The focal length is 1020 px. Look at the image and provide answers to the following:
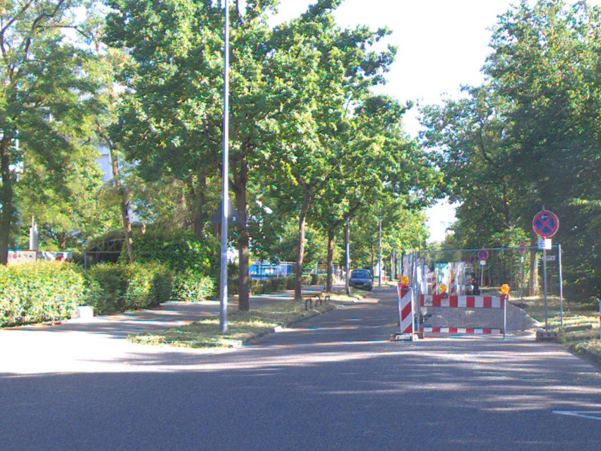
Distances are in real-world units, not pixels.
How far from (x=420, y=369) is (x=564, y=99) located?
19012 mm

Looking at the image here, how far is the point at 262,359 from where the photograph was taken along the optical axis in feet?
63.6

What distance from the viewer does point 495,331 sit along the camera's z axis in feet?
78.0

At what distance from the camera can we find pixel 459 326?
28.3 meters

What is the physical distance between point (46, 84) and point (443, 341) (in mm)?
20275

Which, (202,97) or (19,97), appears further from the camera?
(19,97)

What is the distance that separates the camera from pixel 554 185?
108ft

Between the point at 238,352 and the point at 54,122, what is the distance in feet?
79.1

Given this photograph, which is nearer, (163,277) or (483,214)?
(163,277)

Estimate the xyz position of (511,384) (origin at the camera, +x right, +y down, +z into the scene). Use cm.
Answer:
(290, 209, 1380)

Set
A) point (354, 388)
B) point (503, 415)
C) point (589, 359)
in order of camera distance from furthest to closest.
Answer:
point (589, 359), point (354, 388), point (503, 415)

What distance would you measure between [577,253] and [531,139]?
21.9 ft

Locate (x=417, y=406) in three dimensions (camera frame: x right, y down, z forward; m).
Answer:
(1.35, 1.99, 11.63)

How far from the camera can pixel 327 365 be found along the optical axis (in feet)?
57.0

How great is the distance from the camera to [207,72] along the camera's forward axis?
3003cm

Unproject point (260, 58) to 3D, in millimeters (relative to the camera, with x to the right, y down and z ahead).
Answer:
(-1249, -5109, 33508)

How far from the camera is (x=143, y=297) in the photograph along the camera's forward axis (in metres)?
38.1

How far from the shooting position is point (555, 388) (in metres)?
13.4

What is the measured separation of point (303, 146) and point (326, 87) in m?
2.20

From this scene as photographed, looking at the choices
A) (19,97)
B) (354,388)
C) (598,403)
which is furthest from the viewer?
(19,97)

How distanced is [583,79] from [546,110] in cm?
181

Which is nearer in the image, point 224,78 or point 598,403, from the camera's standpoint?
point 598,403

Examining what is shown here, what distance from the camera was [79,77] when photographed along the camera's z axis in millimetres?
40803
